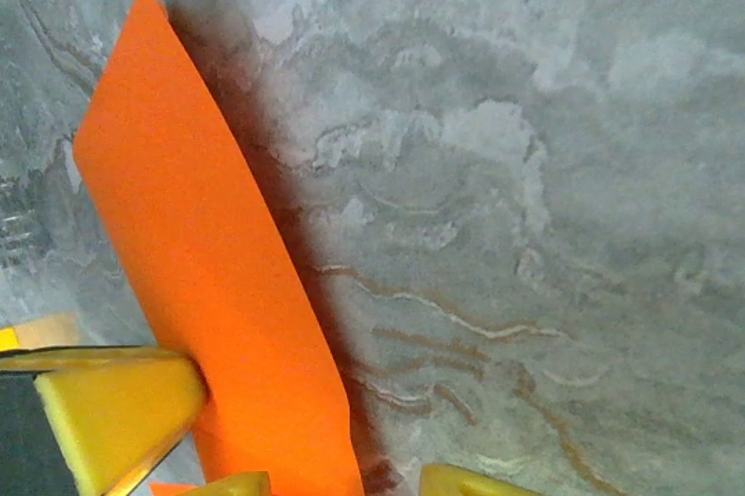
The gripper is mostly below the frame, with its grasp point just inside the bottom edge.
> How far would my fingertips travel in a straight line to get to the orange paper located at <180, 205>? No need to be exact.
7 cm
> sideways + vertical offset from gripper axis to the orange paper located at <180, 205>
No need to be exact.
left: 4 cm / up: 4 cm
